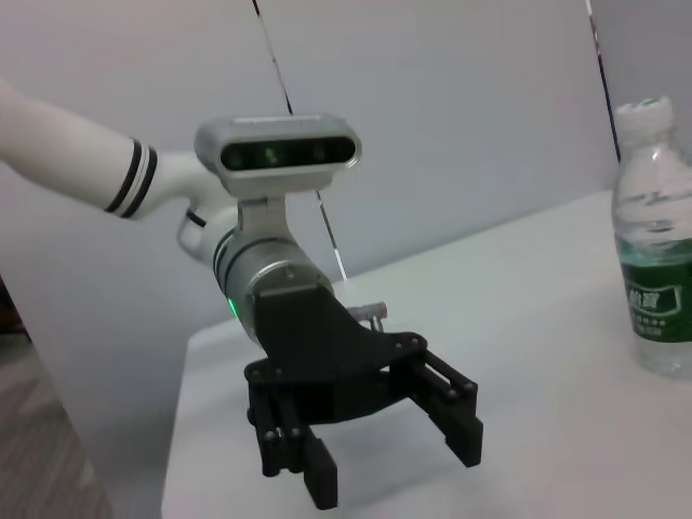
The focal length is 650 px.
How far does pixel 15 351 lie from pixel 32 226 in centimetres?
246.3

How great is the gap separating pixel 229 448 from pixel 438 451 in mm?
179

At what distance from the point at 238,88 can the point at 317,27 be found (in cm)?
12.1

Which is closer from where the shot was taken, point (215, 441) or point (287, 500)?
point (287, 500)

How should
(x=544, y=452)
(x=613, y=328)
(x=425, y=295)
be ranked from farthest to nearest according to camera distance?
(x=425, y=295) → (x=613, y=328) → (x=544, y=452)

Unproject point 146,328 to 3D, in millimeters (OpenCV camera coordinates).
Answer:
(-254, 83, 810)

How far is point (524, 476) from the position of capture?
387 millimetres

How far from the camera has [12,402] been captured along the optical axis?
7.539ft

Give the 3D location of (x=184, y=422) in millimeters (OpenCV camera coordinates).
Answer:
(-152, 145, 594)

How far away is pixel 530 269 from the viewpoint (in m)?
0.70

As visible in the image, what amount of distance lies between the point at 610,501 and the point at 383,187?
1.863 feet

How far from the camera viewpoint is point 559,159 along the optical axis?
880 mm

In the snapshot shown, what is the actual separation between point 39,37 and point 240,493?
591 mm

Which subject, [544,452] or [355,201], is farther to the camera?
[355,201]

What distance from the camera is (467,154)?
863 millimetres

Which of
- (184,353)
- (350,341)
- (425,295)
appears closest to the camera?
(350,341)

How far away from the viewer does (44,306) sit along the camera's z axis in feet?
2.58

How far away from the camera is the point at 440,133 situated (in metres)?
0.85

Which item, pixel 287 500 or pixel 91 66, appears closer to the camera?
pixel 287 500

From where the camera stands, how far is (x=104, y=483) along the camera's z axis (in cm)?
85.0

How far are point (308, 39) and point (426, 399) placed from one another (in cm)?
58.8

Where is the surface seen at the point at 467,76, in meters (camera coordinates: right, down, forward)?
(0.146, -0.236, 0.837)

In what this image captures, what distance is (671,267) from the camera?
0.40 metres
